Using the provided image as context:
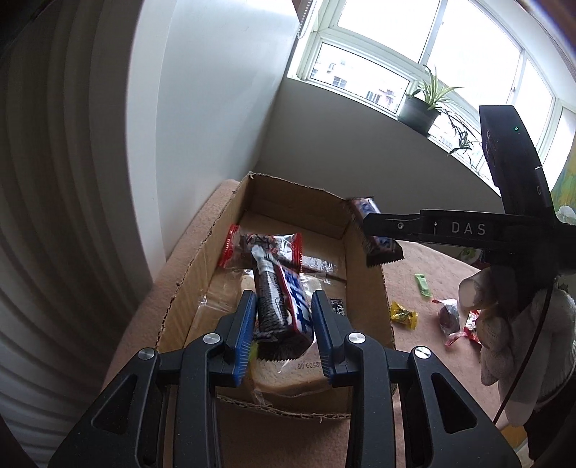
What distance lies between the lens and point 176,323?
0.444ft

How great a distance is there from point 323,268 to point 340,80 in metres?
1.407

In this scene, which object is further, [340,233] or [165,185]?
[340,233]

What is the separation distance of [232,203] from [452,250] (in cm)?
116.5

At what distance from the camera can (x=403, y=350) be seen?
213 mm

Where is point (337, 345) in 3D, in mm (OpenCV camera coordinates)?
(20, 39, 74)

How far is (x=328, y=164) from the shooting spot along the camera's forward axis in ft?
2.456

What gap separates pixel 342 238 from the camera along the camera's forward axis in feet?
1.056

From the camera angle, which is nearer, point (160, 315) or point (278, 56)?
point (160, 315)

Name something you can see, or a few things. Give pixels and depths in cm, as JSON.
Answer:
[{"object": "green packet", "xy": [423, 284], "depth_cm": 30.6}, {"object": "cardboard box", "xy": [367, 287], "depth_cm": 21.9}, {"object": "yellow candy", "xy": [405, 315], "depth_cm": 24.5}, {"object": "dark wrapped sweet", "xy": [449, 318], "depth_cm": 25.2}, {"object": "potted plant", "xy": [420, 111], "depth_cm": 56.7}]

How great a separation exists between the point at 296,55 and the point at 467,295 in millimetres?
813

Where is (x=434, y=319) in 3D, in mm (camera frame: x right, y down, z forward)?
(227, 122, 262)

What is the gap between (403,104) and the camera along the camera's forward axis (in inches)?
24.26

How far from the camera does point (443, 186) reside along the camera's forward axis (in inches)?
28.13

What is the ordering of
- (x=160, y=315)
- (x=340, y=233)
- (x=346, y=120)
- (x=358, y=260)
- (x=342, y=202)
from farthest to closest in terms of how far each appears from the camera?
1. (x=346, y=120)
2. (x=340, y=233)
3. (x=342, y=202)
4. (x=358, y=260)
5. (x=160, y=315)

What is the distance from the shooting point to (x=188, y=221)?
0.282m

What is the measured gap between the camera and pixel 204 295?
0.660 ft

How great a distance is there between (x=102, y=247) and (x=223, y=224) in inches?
5.43
